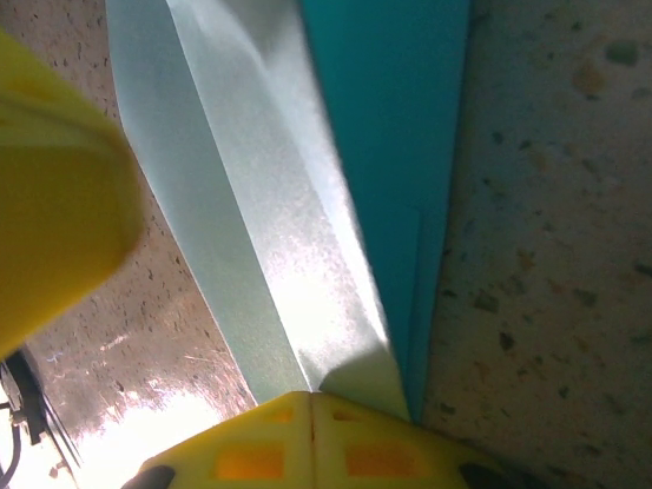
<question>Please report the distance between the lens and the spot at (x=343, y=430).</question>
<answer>It's 0.074 metres away.</answer>
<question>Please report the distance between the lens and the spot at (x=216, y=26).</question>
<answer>It's 0.082 metres away.</answer>
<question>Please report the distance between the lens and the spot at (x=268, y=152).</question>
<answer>It's 0.082 metres away.</answer>
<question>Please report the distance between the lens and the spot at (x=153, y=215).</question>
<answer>It's 0.123 metres away.</answer>
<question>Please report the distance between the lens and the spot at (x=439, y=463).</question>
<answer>It's 0.064 metres away.</answer>
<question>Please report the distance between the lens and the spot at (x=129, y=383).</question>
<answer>It's 0.175 metres away.</answer>
